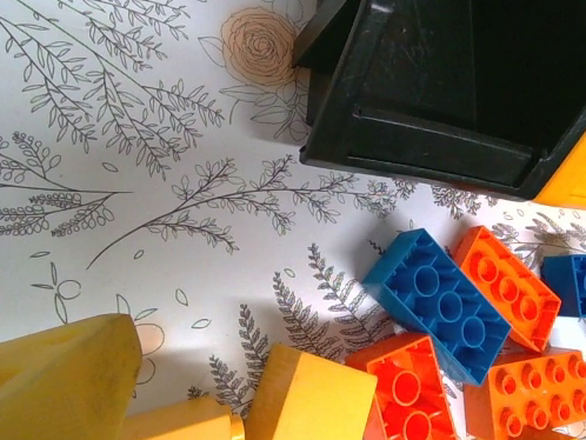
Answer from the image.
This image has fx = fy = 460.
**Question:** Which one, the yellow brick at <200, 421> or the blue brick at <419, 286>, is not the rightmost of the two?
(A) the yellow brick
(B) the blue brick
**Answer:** (A) the yellow brick

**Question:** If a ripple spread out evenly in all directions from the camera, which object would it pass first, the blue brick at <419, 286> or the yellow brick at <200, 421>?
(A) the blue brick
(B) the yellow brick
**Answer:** (B) the yellow brick

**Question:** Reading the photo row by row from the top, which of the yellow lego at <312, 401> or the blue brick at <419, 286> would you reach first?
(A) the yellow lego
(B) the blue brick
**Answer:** (B) the blue brick

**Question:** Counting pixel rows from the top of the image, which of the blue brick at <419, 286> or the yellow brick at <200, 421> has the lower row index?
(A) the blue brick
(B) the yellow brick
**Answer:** (A) the blue brick

